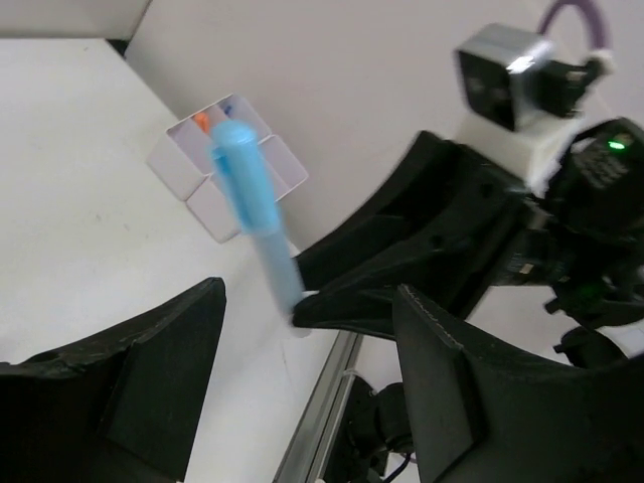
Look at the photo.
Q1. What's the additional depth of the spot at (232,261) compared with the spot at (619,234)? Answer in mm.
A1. by 417 millimetres

